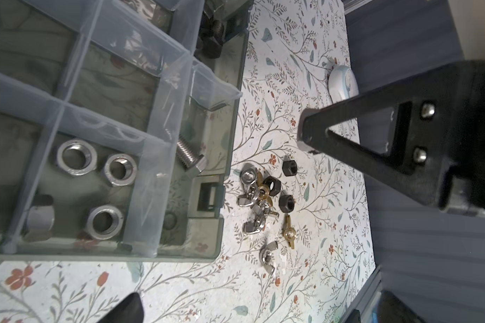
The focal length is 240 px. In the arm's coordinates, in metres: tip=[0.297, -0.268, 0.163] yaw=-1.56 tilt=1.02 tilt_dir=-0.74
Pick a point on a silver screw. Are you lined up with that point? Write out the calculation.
Silver screw: pixel (419, 156)
Going straight down, the gripper lands at: (118, 265)
Gap right in the image ≈ 0.067 m
Gap up in the image ≈ 0.061 m
Image right, in the arm's axes = (cos(yaw), sin(yaw)) = (cos(-1.56), sin(-1.56)) = (0.011, -1.000)
Image up, in the arm's axes = (-sin(yaw), cos(yaw)) = (1.000, 0.011)
Move = gap right * image right + gap up * image up = 0.067 * (0.011, -1.000) + 0.061 * (1.000, 0.011) = (0.062, -0.066) m
New position = tip + move = (0.297, -0.268) + (0.062, -0.066) = (0.359, -0.334) m
Length of the move = sqrt(0.062^2 + (-0.066)^2) = 0.091 m
Lined up (within 0.02 m)? 0.091 >= 0.02, so no
